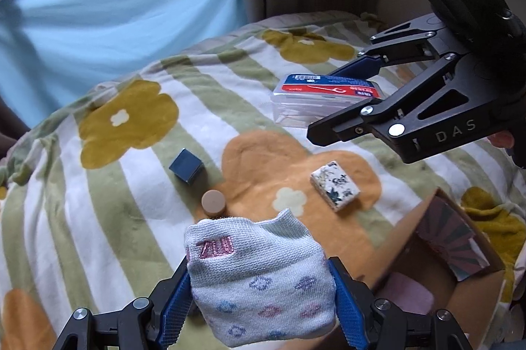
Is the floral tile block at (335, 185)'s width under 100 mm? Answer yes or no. Yes.
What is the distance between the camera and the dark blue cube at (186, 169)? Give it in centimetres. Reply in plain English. The depth of the dark blue cube at (186, 169) is 31.1 cm.
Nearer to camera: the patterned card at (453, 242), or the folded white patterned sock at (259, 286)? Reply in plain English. Weighing the patterned card at (453, 242) against the folded white patterned sock at (259, 286) for camera distance, the nearer is the folded white patterned sock.
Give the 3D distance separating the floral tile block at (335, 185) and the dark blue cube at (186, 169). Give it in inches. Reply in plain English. The dark blue cube at (186, 169) lies at a distance from the floral tile block at (335, 185) of about 8.3 in.
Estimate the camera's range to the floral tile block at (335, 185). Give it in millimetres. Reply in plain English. The z-distance from the camera to the floral tile block at (335, 185) is 298 mm.
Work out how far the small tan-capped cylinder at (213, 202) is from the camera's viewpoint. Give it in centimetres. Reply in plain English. The small tan-capped cylinder at (213, 202) has a depth from the camera of 31.2 cm.
